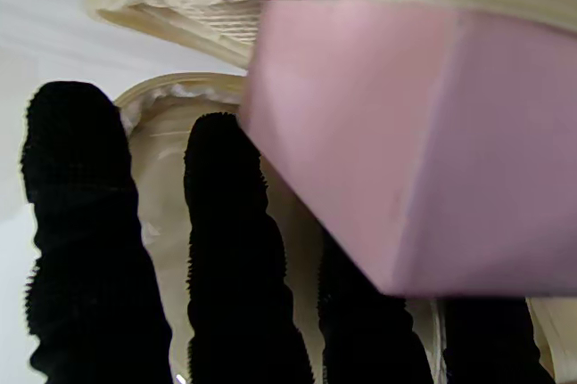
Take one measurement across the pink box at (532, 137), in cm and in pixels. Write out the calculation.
Physical span ≈ 3.6 cm
Edges: (512, 294), (547, 27)
Span in pixels = √((547 − 512)² + (294 − 27)²) = 269 px
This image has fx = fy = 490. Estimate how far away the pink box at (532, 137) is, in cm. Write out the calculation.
Distance from the camera = focal length × physical span / span in pixels = 490 × 3.6 / 269 = 6.6 cm
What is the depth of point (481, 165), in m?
0.062
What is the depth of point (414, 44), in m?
0.064
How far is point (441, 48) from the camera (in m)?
0.060
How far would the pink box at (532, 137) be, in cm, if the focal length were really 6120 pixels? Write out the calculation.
Distance from the camera = focal length × physical span / span in pixels = 6120 × 3.6 / 269 = 81.9 cm
